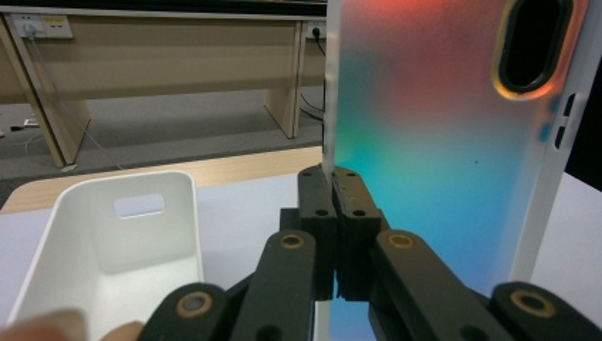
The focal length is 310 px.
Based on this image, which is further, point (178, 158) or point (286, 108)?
point (286, 108)

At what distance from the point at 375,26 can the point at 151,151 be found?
1.737m

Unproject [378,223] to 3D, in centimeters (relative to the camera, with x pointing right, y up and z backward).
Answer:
(2.0, -1.3, -7.7)

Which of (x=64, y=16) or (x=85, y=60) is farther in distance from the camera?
(x=85, y=60)

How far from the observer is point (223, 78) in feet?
5.141

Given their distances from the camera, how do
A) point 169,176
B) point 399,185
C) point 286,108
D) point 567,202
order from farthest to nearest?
point 286,108 → point 567,202 → point 169,176 → point 399,185

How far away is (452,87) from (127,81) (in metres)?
1.596

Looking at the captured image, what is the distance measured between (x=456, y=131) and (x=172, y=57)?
5.037ft

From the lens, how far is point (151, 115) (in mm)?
2005

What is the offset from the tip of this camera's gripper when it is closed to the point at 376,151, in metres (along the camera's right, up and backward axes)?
(0.026, 0.016, -0.029)

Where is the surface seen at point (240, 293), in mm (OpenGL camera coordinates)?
(-13, -26, -66)

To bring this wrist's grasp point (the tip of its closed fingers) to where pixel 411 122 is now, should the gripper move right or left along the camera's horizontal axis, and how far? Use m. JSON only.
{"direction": "right", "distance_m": 0.041}

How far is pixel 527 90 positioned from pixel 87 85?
5.424ft

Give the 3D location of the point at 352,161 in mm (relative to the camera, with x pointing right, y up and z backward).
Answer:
(24, 4, -142)

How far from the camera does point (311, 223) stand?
79 mm

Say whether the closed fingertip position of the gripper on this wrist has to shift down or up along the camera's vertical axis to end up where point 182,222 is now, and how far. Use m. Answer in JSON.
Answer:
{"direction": "down", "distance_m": 0.040}

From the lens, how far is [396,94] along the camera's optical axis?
13.2 centimetres

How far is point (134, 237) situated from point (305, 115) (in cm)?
191.1

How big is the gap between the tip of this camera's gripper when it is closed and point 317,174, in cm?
0.7

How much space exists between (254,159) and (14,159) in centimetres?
160.3

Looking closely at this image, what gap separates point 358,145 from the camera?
140 mm

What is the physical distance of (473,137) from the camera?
0.477ft

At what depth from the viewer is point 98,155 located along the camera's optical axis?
61.49 inches

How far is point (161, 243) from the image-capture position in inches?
11.17

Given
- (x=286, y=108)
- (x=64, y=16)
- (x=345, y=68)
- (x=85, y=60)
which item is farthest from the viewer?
(x=286, y=108)

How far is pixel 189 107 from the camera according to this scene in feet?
7.113

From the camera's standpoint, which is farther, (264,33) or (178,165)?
(264,33)
